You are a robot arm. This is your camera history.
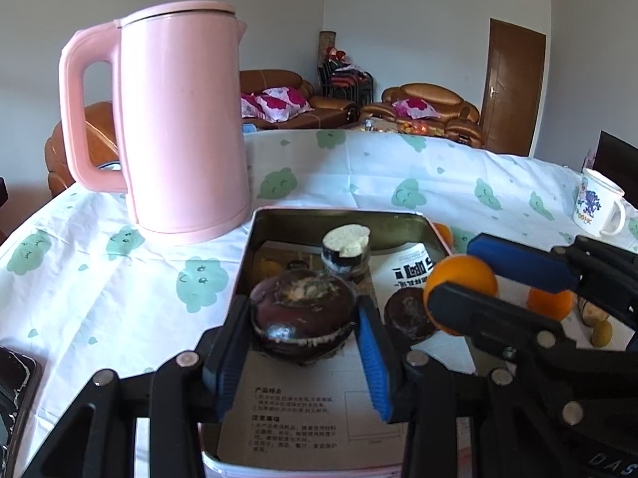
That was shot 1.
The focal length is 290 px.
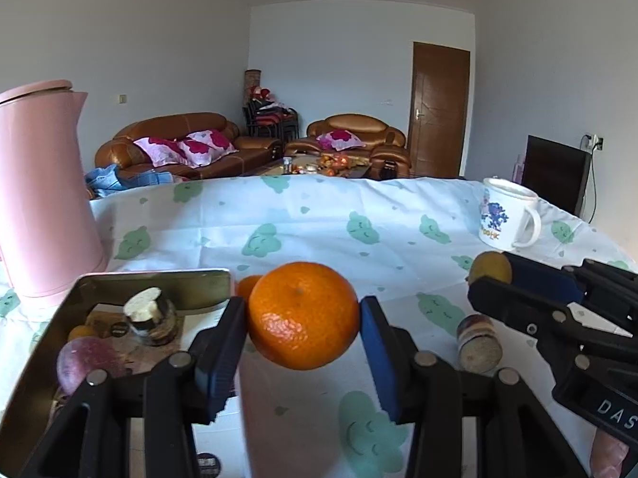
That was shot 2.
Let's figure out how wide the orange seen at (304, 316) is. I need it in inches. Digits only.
1.8
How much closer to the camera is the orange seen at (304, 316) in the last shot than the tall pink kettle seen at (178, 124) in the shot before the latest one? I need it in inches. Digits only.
4.8
